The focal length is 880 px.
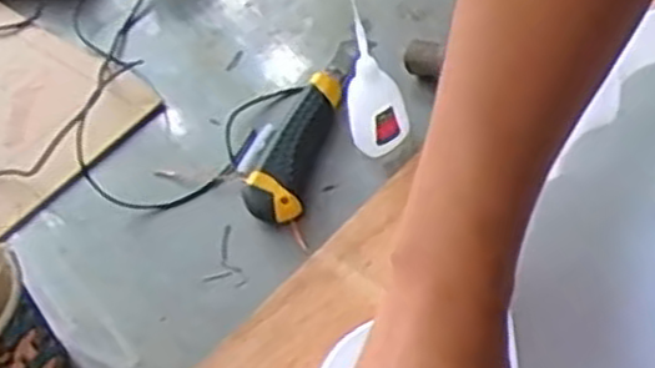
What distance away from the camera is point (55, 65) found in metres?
0.78

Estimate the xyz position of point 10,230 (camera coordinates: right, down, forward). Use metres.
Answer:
(-0.221, 0.031, 0.673)

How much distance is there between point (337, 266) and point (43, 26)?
39.7 cm

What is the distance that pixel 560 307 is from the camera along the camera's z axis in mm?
547

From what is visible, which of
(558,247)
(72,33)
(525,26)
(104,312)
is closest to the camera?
(525,26)

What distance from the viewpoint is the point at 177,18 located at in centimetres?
79.1

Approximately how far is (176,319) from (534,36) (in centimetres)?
33.5

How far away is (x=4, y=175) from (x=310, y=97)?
23.2 cm

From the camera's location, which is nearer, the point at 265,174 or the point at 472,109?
the point at 472,109

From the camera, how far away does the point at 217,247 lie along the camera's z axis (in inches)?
24.75

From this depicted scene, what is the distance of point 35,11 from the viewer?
2.692 ft

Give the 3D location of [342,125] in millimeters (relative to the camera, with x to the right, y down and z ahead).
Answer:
(13, -45, 671)

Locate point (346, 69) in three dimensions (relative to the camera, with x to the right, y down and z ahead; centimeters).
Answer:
(1.6, -9.2, 70.3)

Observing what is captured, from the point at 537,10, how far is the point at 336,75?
349mm

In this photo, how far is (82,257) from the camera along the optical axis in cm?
65.1

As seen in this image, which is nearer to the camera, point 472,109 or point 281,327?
point 472,109

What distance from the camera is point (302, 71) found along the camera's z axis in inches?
28.18

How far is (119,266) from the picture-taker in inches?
25.20

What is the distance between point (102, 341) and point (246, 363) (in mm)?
110

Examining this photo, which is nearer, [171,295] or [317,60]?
[171,295]

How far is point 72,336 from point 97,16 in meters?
0.31

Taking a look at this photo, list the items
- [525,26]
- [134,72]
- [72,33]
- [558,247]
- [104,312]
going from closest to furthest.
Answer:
[525,26] → [558,247] → [104,312] → [134,72] → [72,33]

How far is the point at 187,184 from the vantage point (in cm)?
67.0
